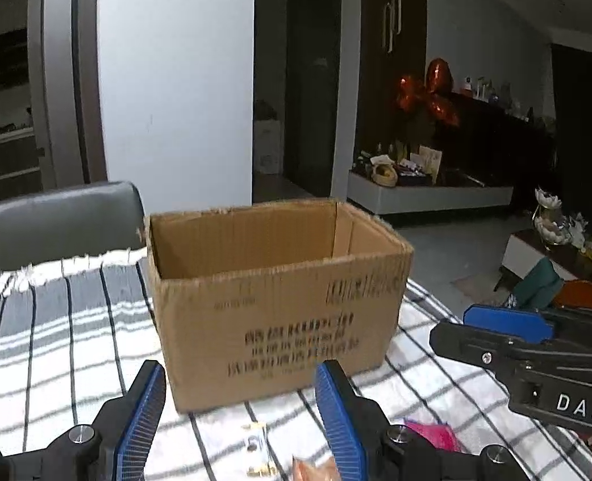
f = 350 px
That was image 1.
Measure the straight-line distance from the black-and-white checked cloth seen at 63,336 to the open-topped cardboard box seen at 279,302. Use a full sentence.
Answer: Measured point to point, the black-and-white checked cloth seen at 63,336 and the open-topped cardboard box seen at 279,302 are 12.1 inches apart.
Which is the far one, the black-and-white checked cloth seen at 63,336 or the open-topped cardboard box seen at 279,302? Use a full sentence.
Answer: Between the black-and-white checked cloth seen at 63,336 and the open-topped cardboard box seen at 279,302, the greater distance from the camera belongs to the black-and-white checked cloth.
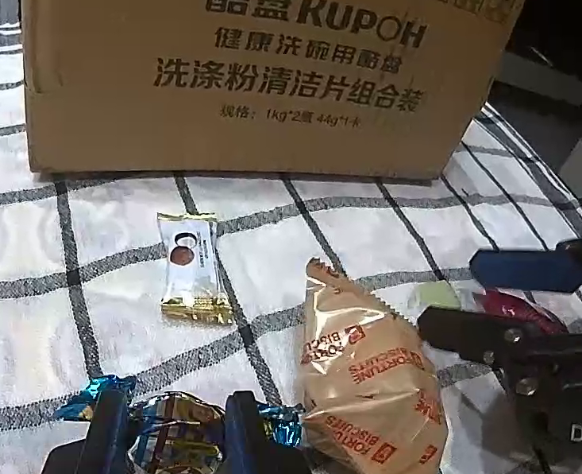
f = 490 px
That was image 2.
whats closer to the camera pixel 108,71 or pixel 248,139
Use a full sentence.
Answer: Between pixel 108,71 and pixel 248,139, the one that comes first in depth is pixel 108,71.
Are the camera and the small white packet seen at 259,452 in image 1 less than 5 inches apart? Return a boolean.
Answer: False
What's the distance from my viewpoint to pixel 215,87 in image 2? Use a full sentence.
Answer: Pixel 215,87 in image 2 appears at a camera distance of 7.8 inches.
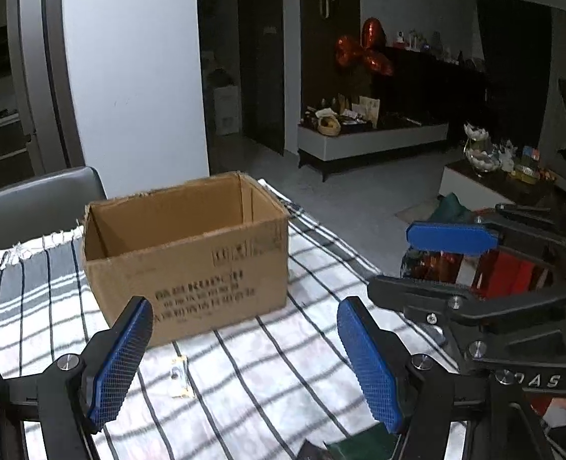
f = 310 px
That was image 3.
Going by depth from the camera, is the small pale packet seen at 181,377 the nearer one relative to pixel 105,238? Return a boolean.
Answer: True
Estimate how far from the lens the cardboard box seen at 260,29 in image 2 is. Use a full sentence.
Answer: The range from the camera to the cardboard box seen at 260,29 in image 2 is 7.2 inches.
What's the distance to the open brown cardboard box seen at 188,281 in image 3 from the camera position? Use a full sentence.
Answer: Seen from the camera, the open brown cardboard box seen at 188,281 in image 3 lies at a depth of 12.8 inches.
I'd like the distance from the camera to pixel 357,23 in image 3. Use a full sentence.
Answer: The image puts pixel 357,23 in image 3 at a depth of 91.6 inches.
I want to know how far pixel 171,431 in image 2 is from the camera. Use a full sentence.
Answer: Pixel 171,431 in image 2 has a depth from the camera of 4.4 inches.
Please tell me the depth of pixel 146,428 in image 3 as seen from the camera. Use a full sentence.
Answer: The camera is separated from pixel 146,428 in image 3 by 10.4 inches.
